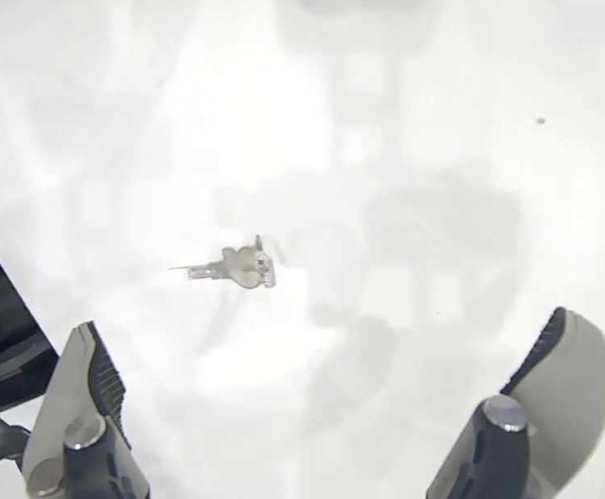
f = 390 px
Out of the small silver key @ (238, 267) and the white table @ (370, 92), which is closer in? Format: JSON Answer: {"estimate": "white table"}
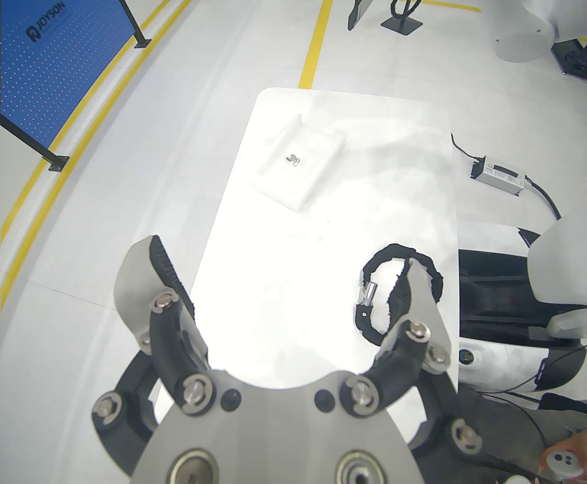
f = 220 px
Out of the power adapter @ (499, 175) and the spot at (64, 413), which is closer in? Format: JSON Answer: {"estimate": "spot at (64, 413)"}
